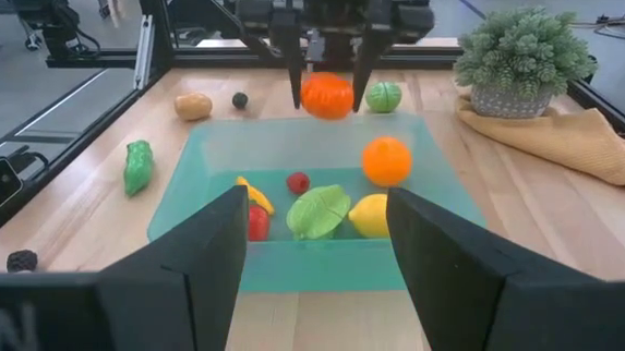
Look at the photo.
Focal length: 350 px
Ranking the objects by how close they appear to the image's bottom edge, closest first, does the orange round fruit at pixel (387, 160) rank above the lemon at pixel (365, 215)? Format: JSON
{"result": "no"}

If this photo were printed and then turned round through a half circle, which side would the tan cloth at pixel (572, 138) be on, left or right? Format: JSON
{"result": "left"}

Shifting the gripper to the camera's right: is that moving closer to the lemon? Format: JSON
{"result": "yes"}

